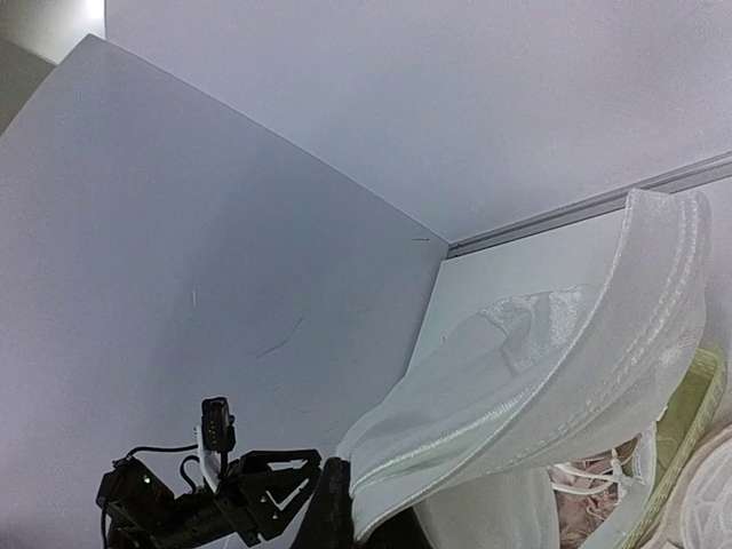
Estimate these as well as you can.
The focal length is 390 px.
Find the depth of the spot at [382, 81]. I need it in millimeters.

It's roughly 550 mm from the lens.

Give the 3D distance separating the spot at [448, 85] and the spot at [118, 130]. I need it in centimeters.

It's about 60.0 cm.

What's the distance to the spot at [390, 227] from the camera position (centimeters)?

Depth: 86.4 cm.

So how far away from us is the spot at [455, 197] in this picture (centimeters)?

Looks like 75.4 cm.

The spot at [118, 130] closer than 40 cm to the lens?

no

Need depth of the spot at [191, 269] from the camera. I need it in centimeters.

66.1 cm, roughly.

